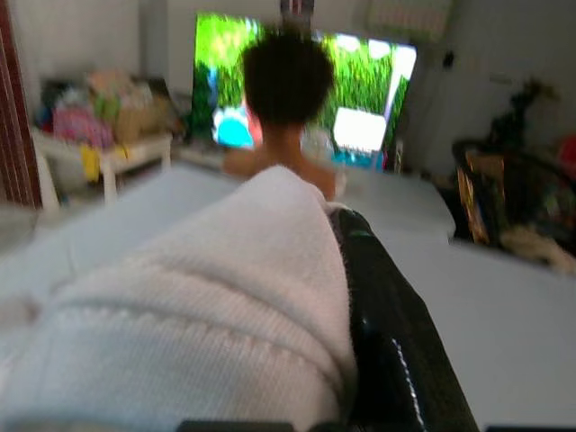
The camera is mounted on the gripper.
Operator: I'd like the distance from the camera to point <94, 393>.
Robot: about 6.4 centimeters
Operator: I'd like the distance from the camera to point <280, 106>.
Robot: about 80.0 centimeters
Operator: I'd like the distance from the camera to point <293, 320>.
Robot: about 6.2 centimeters
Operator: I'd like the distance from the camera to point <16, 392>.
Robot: about 7.0 centimeters
